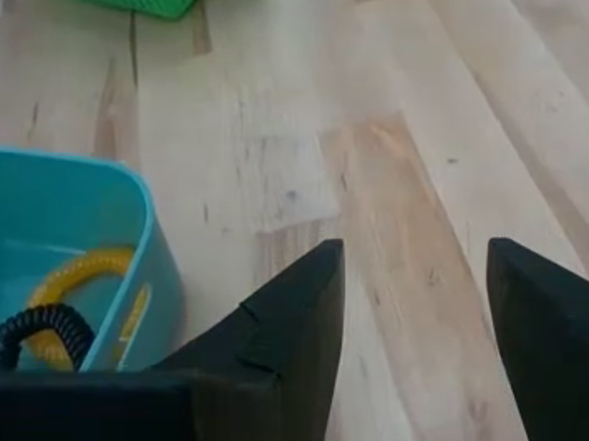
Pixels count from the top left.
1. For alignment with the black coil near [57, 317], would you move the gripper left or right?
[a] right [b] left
b
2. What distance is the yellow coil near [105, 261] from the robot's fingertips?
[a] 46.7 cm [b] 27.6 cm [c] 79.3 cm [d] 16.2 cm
d
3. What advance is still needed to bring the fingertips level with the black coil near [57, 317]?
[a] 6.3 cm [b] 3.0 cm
a
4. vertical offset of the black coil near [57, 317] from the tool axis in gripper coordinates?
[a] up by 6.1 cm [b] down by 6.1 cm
b
